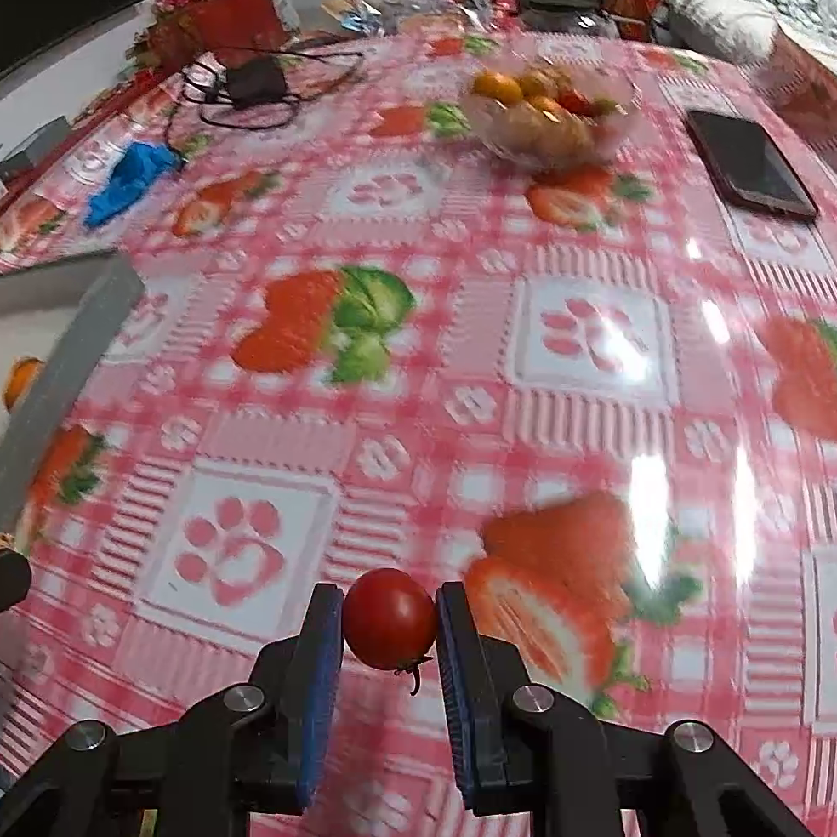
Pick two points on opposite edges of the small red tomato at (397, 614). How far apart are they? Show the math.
Physical span ≈ 2.2 cm
Edges: (367, 665), (417, 582)
Apparent span = √((417 - 367)² + (665 - 582)²) = 97 px
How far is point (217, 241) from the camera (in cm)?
30.7
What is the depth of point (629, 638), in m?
0.15
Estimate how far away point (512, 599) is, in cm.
16.3
